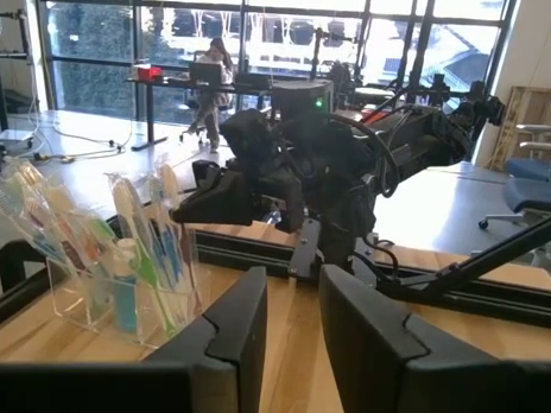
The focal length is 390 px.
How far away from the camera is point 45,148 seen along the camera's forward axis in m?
3.751

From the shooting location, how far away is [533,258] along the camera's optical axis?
2232 millimetres

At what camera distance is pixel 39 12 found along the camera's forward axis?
4514 millimetres

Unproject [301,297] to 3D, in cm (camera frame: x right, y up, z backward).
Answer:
(3.5, -12.6, -53.4)

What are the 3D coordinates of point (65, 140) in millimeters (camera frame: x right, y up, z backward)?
(-2254, 708, -4037)

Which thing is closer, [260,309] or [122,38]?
[260,309]

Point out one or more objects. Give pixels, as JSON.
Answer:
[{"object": "clear holder", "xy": [118, 305]}]

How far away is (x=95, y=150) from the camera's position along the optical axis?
12.846ft

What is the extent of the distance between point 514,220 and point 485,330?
297.0cm

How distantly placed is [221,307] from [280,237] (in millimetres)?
614

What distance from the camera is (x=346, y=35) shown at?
3852 millimetres

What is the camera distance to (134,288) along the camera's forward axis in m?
0.404

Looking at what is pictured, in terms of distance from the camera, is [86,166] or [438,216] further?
[86,166]

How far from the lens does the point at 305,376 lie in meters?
0.399

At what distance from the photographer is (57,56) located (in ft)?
15.262

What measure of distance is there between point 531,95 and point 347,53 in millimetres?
1863

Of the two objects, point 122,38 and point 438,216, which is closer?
point 438,216

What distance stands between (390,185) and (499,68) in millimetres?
4185
